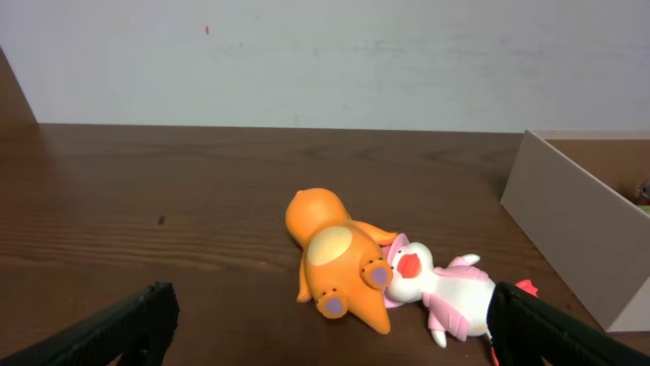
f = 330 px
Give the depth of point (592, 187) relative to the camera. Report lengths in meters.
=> 0.275 m
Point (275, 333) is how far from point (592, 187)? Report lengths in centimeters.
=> 29.0 cm
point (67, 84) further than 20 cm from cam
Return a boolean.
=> true
